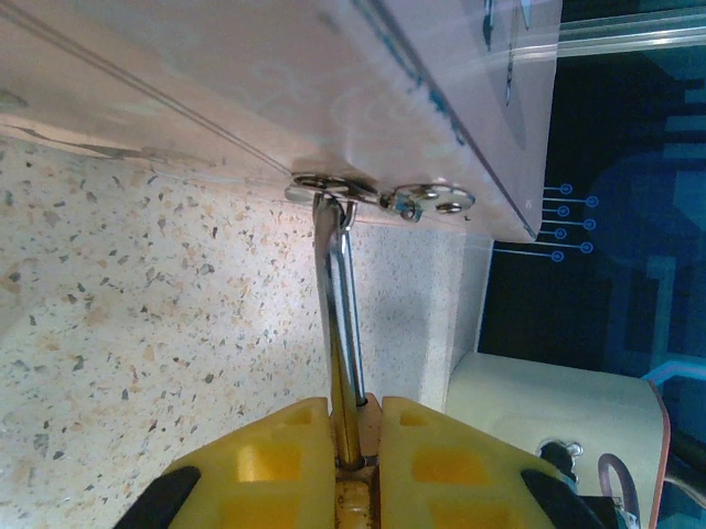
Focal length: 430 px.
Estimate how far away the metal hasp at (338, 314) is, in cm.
7.5
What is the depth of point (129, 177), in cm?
10.7
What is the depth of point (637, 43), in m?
0.659
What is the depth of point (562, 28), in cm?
69.3
